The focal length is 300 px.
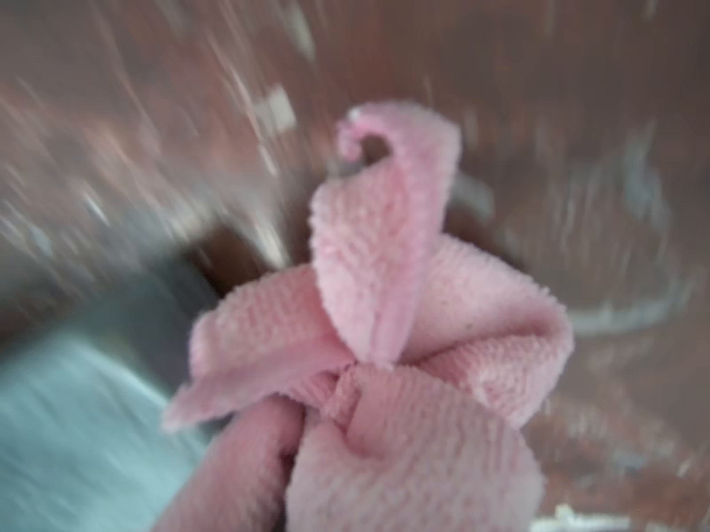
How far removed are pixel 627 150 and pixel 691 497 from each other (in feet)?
0.46

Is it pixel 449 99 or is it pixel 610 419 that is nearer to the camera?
pixel 449 99

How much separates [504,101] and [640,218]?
0.142 ft

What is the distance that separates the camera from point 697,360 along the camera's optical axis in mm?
90

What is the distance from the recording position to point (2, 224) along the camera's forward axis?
8.4 centimetres

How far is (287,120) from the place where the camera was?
6.7cm

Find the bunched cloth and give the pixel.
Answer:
[389, 345]

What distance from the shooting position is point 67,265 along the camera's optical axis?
89 mm

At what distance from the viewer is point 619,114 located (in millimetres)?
62

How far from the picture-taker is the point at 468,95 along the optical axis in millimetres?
62

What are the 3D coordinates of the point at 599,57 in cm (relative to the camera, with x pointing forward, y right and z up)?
(5.8, 4.7, 3.7)

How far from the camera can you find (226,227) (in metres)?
0.08

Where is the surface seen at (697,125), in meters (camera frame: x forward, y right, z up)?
(0.062, 0.070, 0.027)

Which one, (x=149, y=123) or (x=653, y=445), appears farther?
(x=653, y=445)

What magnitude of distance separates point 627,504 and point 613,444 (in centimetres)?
4.0

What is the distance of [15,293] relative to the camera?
96 millimetres
